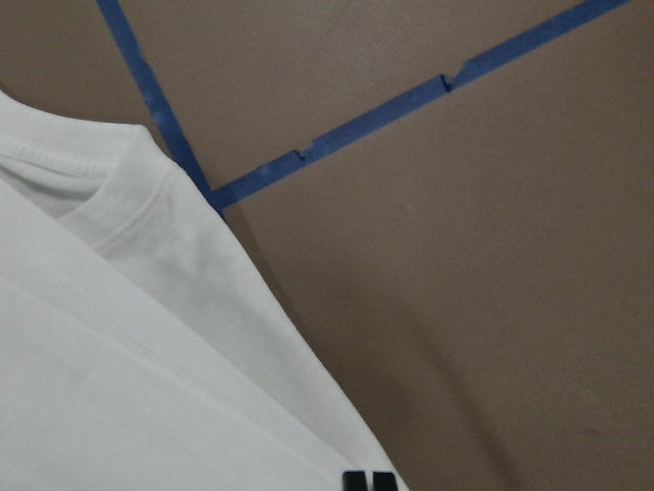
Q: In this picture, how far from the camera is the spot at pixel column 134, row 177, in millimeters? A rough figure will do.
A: ~215 mm
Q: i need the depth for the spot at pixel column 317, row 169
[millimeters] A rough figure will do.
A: ~218 mm
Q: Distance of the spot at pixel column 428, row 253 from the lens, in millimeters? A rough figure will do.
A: ~209 mm
